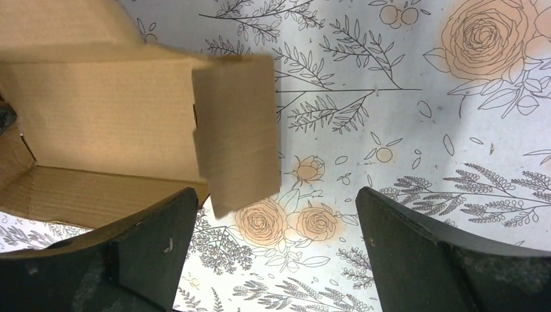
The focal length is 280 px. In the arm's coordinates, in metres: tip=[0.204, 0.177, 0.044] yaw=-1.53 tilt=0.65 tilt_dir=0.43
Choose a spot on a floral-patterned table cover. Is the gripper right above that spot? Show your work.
Floral-patterned table cover: at (414, 77)
Going straight down, the gripper lands at: (294, 170)
Offset right in the image: about 0.067 m
Offset up in the image: about 0.059 m
Image right, in the arm's axes = (cos(yaw), sin(yaw)) = (cos(-1.53), sin(-1.53)) = (0.041, -0.999)
Image up, in the arm's axes = (-sin(yaw), cos(yaw)) = (0.999, 0.041)
Move = offset right * image right + offset up * image up = 0.067 * (0.041, -0.999) + 0.059 * (0.999, 0.041) = (0.062, -0.065) m
Goal = tip + move = (0.204, 0.177) + (0.062, -0.065) = (0.266, 0.112) m
Length of the move = sqrt(0.062^2 + (-0.065)^2) = 0.090 m
Lined up (within 0.02 m)? 0.090 >= 0.02, so no
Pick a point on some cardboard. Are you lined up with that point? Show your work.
Cardboard: at (102, 91)
Going straight down, the gripper lands at: (294, 170)
Offset right in the image: about -0.139 m
Offset up in the image: about 0.052 m
Image right, in the arm's axes = (cos(yaw), sin(yaw)) = (cos(-1.53), sin(-1.53)) = (0.041, -0.999)
Image up, in the arm's axes = (-sin(yaw), cos(yaw)) = (0.999, 0.041)
Move = offset right * image right + offset up * image up = -0.139 * (0.041, -0.999) + 0.052 * (0.999, 0.041) = (0.046, 0.141) m
Goal = tip + move = (0.204, 0.177) + (0.046, 0.141) = (0.250, 0.318) m
Length of the move = sqrt(0.046^2 + 0.141^2) = 0.148 m
Lined up (within 0.02 m)? 0.148 >= 0.02, so no
